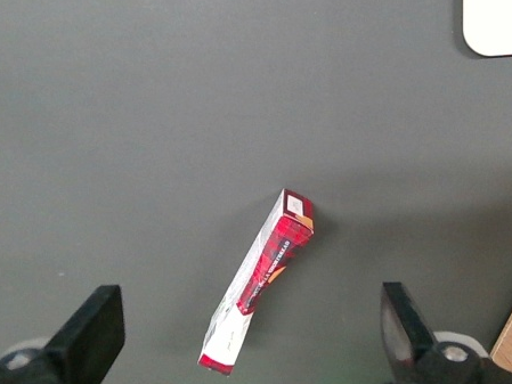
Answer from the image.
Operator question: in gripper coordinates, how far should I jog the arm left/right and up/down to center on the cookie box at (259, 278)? 1.0 centimeters to the left; 14.5 centimeters down.
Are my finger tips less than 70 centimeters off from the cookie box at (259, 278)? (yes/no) Yes.
